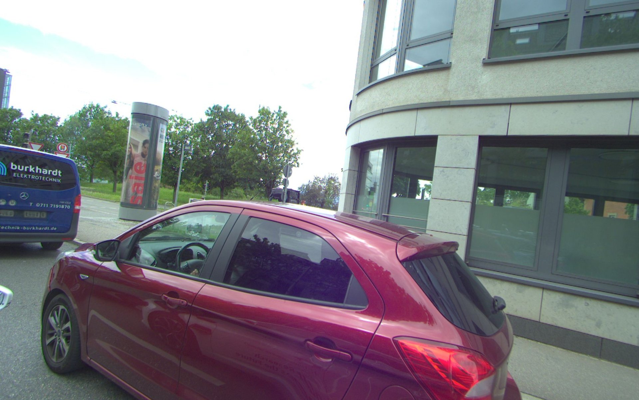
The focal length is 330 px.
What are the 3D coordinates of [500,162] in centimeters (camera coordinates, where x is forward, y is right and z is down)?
(765, 418, -104)

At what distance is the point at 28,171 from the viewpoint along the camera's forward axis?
5478mm

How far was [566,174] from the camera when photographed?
4628 mm

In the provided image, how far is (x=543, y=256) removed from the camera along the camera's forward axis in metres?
4.72

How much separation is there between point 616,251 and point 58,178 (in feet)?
29.3

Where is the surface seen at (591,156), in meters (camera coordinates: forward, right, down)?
(6.02, 4.96, -0.91)

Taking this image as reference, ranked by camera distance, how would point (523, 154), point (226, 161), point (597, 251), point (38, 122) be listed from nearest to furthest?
point (597, 251) → point (523, 154) → point (226, 161) → point (38, 122)

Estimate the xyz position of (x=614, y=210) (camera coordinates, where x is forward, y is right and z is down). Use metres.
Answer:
(4.34, 3.87, 0.02)

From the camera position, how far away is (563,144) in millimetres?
4668

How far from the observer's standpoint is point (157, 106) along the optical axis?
13912 mm

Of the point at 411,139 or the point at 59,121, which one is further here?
the point at 59,121

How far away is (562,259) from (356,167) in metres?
3.98

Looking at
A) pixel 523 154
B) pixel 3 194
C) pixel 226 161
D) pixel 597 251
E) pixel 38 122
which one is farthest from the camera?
pixel 38 122

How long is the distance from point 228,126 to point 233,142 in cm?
253

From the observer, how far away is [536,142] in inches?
190

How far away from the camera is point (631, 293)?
13.8 feet

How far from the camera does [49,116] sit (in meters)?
48.1

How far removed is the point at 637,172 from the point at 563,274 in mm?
4187

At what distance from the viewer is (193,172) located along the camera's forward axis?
1749 inches

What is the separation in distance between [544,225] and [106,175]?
68.0 meters

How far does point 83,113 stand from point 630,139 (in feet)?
219

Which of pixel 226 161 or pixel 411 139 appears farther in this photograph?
pixel 226 161

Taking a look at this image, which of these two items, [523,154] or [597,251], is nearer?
[597,251]
